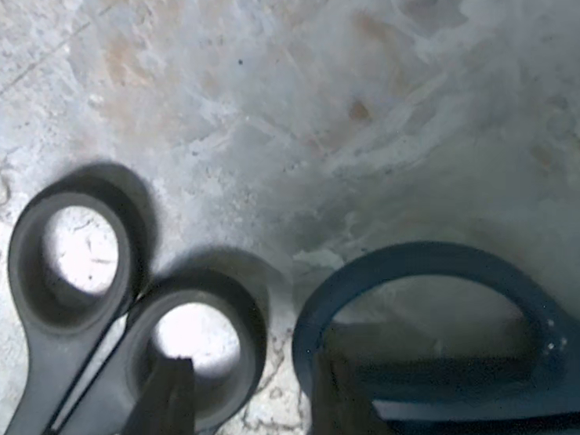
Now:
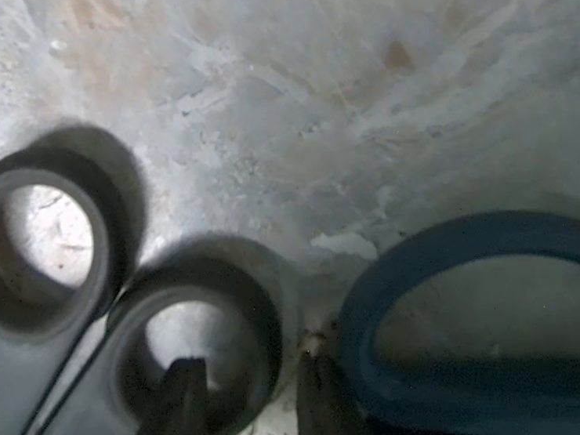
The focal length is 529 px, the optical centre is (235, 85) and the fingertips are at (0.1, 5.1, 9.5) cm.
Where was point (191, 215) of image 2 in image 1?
[198, 234]
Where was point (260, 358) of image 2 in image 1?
[248, 352]
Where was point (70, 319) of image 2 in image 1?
[98, 317]
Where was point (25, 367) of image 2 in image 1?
[60, 357]
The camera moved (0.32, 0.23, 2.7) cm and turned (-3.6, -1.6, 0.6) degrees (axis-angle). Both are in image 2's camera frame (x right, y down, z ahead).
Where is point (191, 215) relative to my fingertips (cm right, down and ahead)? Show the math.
Match in image 1: (198, 234)
Lens distortion: small
Corrected for the turn = (198, 234) rotated by (3.6, 1.6, -0.6) degrees = (215, 199)
Parallax in x = 215 - 191 = 24 px
Pixels from centre = 215 - 235 = -20 px
Depth = (focal length * move right - pixels from centre * move ahead) / parallax = (529 * 0.32 - (-20) * 2.7) / 24 = (169.28 - (-54)) / 24 = 223.28 / 24 = 9.3 cm
Right of the camera: about -0.8 cm
Down from the camera: about 2.1 cm
Offset = (right, down, depth) - fingertips = (-0.8, 2.1, 9.3) - (0.1, 5.1, 9.5) = (-0.9, -3.0, -0.2) cm
Between the fingers? no
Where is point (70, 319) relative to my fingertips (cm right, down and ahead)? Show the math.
Match in image 1: (98, 317)
Lens distortion: small
Corrected for the turn = (98, 317) rotated by (3.6, 1.6, -0.6) degrees = (119, 278)
Parallax in x = 119 - 70 = 49 px
Pixels from centre = 119 - 235 = -116 px
Depth = (focal length * move right - pixels from centre * move ahead) / parallax = (529 * 0.32 - (-116) * 2.7) / 49 = (169.28 - (-313.2)) / 49 = 482.48 / 49 = 9.8 cm
Right of the camera: about -3.1 cm
Down from the camera: about 4.1 cm
Offset = (right, down, depth) - fingertips = (-3.1, 4.1, 9.8) - (0.1, 5.1, 9.5) = (-3.2, -1.0, 0.3) cm
Between the fingers? maybe
